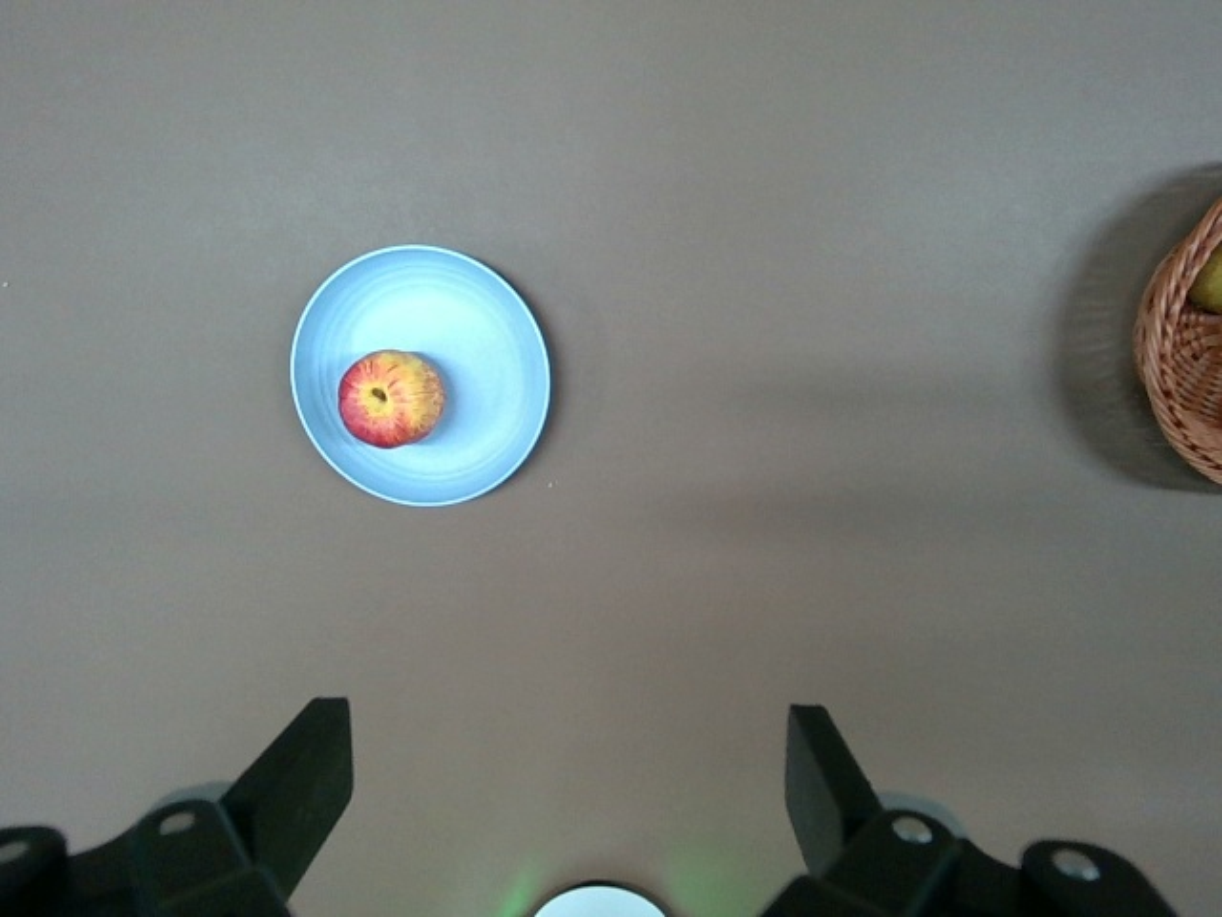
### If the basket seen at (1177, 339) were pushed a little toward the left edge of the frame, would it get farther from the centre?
No

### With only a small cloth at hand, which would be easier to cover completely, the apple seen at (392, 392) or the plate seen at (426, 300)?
The apple

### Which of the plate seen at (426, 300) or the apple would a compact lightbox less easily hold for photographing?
The plate

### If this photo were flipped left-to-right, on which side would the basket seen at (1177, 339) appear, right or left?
Left

